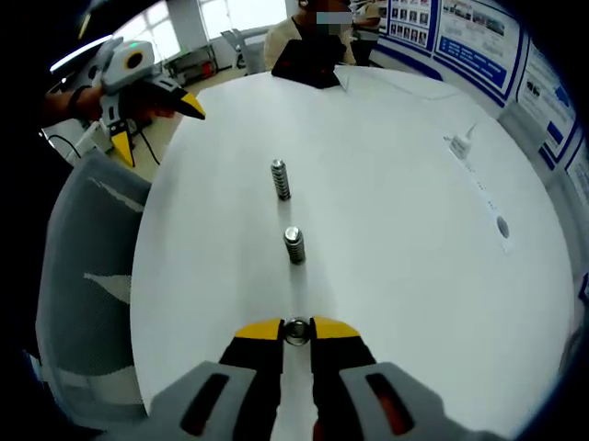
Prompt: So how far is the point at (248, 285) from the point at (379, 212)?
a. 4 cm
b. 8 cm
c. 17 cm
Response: c.

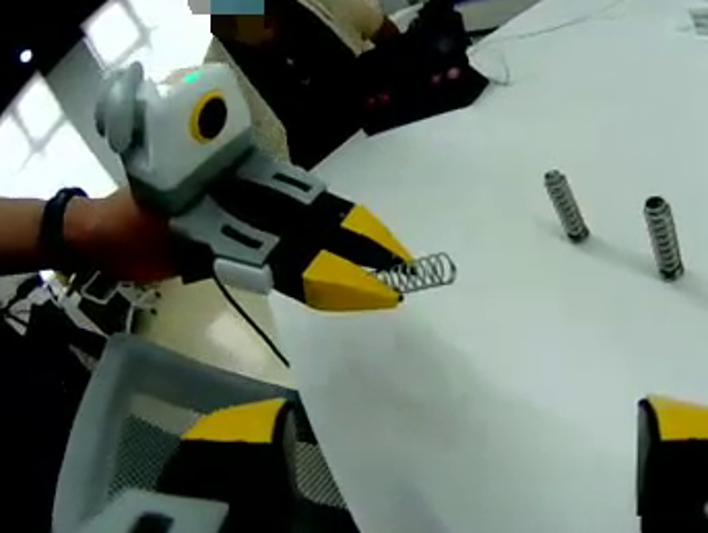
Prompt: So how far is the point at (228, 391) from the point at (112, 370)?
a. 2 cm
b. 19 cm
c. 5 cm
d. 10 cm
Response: d.

